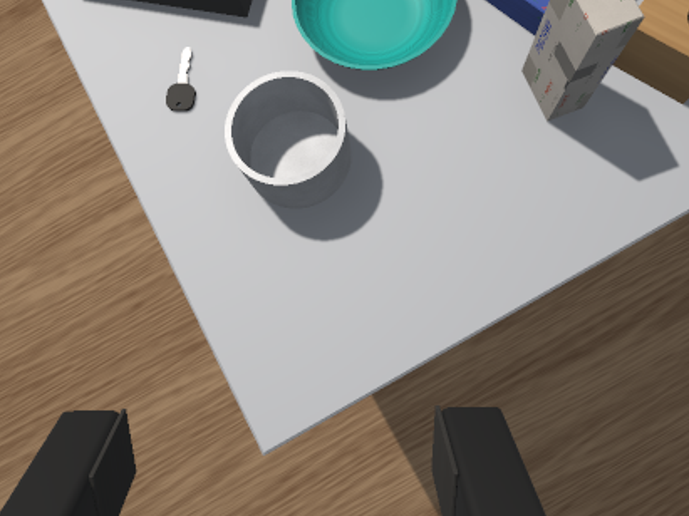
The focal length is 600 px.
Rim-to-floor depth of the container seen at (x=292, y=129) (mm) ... 54mm
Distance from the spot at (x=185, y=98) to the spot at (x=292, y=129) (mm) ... 93mm
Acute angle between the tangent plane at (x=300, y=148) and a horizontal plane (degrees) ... 0°
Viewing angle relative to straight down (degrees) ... 12°
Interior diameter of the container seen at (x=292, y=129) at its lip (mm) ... 74mm
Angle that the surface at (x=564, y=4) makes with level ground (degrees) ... 90°
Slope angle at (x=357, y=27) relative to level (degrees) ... 0°
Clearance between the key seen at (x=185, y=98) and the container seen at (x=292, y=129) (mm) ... 56mm
